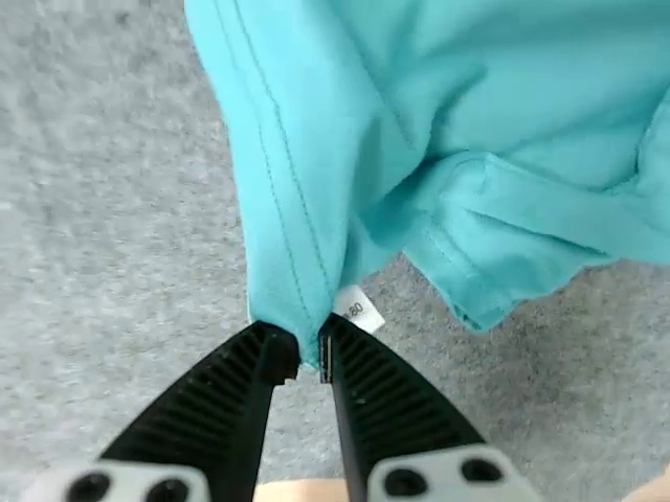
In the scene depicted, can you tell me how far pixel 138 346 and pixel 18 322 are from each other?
0.053 meters

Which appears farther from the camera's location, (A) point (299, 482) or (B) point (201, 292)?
(A) point (299, 482)

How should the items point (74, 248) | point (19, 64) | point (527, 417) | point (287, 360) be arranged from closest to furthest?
point (287, 360) < point (19, 64) < point (74, 248) < point (527, 417)

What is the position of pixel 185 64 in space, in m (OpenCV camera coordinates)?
(-0.048, -0.064, 0.168)

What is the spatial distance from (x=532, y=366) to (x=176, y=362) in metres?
0.167

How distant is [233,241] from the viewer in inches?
7.75

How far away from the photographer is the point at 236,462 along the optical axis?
0.268 ft

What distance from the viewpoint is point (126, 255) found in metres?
0.199

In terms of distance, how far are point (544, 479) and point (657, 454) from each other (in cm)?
6.2

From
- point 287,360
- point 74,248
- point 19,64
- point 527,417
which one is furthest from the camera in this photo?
point 527,417

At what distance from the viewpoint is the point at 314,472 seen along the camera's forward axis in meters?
0.253

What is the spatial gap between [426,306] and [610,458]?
142 mm

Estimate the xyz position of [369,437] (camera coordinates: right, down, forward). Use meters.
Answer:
(0.008, 0.034, 0.085)

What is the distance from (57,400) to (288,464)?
12.0 cm

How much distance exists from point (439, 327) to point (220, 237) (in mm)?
105

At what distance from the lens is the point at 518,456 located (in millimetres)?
249

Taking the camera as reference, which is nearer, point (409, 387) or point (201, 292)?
point (409, 387)

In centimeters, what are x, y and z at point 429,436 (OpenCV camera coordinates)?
(1.9, 3.3, 8.4)

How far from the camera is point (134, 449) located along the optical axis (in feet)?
0.266

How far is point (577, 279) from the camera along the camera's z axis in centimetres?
20.6

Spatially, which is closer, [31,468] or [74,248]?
[74,248]

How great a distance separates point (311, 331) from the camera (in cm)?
12.7

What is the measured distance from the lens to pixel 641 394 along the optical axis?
23.4 centimetres
